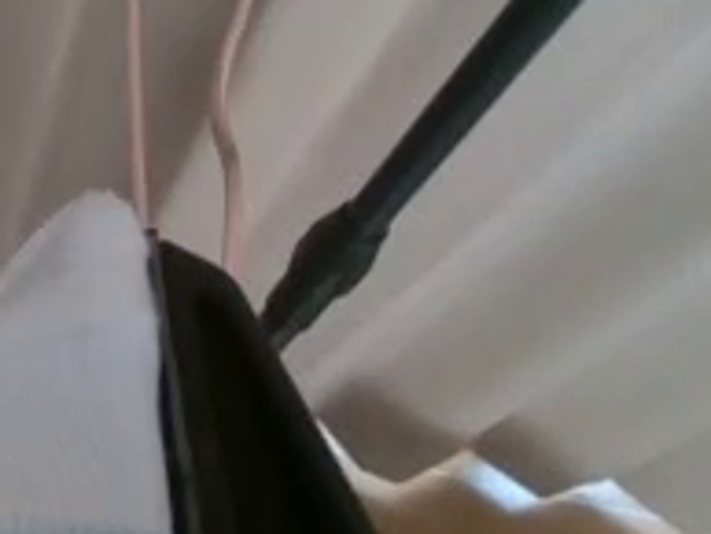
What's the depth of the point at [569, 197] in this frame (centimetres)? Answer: Around 94.8 centimetres.
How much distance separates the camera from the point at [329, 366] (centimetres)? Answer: Around 118.5 centimetres.
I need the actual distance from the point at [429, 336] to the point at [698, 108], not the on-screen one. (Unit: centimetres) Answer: Around 40.4 centimetres.
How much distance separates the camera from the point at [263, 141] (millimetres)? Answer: Around 921 millimetres.
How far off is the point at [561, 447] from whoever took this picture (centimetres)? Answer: Around 139.1 centimetres.
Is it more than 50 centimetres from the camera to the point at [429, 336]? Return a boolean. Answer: True
